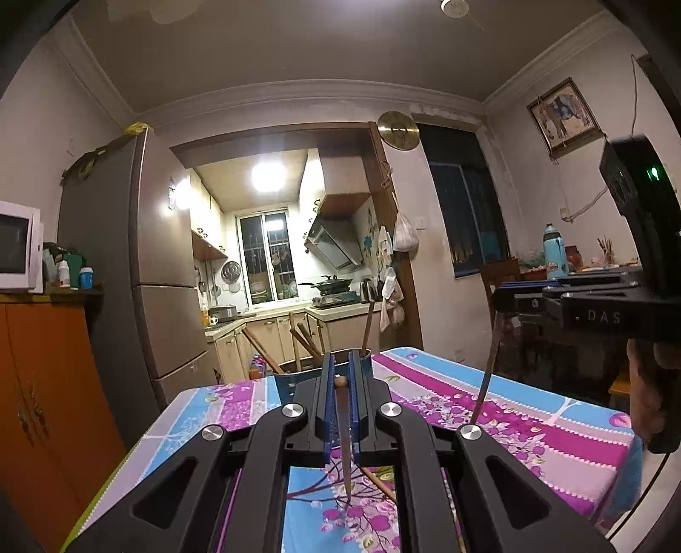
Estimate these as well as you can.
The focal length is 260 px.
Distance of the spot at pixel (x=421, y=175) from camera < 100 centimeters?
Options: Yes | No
No

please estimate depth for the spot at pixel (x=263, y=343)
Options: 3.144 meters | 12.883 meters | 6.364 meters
3.144 meters

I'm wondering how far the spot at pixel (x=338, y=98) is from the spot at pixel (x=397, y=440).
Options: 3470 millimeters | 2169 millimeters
2169 millimeters

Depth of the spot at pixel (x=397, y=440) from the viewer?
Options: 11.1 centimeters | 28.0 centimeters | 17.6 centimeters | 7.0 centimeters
7.0 centimeters

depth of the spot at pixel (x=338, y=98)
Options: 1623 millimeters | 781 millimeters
1623 millimeters

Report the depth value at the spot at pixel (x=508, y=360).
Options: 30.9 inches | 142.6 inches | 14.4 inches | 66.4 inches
66.4 inches

